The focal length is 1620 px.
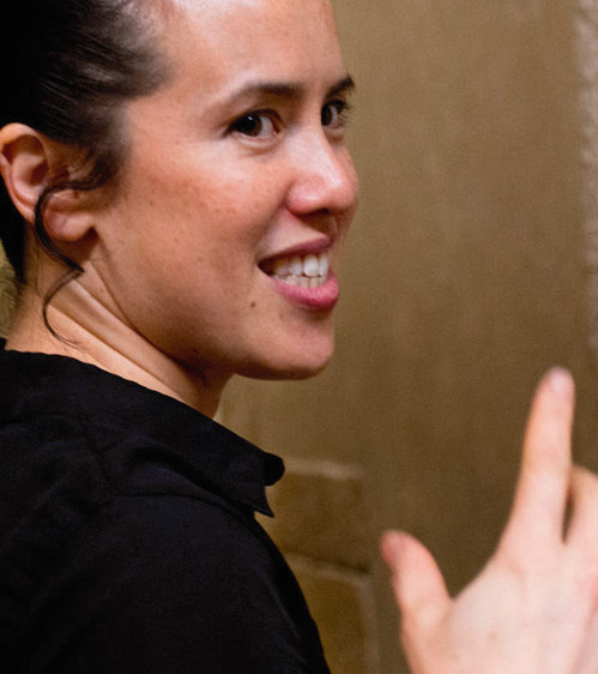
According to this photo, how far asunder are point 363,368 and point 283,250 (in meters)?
1.68

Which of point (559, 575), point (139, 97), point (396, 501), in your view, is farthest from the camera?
point (396, 501)

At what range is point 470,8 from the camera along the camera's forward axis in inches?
92.3

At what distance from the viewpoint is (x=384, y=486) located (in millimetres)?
2705

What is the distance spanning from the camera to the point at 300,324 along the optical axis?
114cm

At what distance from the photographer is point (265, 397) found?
3.32 m

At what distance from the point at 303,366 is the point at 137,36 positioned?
0.26m

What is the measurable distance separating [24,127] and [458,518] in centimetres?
140

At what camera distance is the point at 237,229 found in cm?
110

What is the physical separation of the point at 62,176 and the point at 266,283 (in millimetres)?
162

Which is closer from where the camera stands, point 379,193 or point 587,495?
point 587,495

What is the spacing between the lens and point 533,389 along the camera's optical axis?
216 centimetres

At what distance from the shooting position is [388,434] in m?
2.68

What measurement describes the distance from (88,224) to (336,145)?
0.20m

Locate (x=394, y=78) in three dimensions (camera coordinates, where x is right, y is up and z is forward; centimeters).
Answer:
(16, 42, 262)

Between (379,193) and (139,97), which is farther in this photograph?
(379,193)

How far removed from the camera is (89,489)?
90cm

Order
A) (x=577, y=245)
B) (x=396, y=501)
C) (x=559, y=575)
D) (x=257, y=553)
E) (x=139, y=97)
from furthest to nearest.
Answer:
(x=396, y=501) > (x=577, y=245) > (x=139, y=97) > (x=257, y=553) > (x=559, y=575)

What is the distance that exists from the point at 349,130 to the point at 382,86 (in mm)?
181

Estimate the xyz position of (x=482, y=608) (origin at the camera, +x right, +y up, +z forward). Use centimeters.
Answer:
(8, -12, 74)

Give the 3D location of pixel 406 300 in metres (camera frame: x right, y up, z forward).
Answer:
(0.17, 0.06, 2.61)

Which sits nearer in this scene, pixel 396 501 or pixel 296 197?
pixel 296 197

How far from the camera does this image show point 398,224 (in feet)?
8.64
